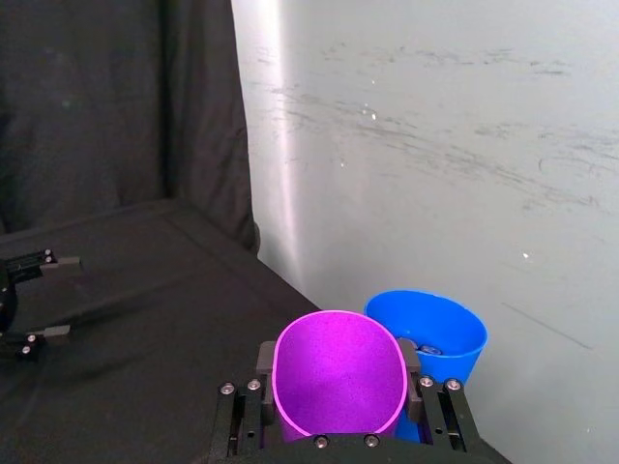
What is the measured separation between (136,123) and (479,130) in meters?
0.617

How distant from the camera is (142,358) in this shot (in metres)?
0.417

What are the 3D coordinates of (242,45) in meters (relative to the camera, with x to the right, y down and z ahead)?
(-0.176, -0.495, 1.003)

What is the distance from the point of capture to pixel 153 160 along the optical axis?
78.5cm

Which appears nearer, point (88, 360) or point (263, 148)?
point (88, 360)

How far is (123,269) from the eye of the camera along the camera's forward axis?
1.891 feet

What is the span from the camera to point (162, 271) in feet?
1.877

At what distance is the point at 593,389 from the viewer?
1.643 ft

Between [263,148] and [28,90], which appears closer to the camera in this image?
[28,90]

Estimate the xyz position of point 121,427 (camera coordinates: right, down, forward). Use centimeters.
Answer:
(-17.0, 17.7, 34.2)

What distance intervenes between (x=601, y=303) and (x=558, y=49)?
30.7 cm

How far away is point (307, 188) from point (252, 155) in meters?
0.277

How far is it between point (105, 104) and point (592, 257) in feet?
2.646

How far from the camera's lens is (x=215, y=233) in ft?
2.242

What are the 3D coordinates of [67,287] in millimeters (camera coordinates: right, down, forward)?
(-340, 78, 532)

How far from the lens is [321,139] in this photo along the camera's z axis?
84.4 centimetres

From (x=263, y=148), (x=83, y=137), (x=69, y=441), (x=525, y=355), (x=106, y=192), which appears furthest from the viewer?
(x=263, y=148)

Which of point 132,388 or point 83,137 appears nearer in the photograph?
point 132,388

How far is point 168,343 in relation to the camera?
0.438 m

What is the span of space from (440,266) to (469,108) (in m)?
0.265

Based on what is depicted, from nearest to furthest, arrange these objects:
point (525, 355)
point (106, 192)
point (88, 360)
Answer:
point (88, 360) → point (525, 355) → point (106, 192)

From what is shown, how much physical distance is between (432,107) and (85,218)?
0.665 m

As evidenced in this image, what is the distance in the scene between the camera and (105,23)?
2.145ft
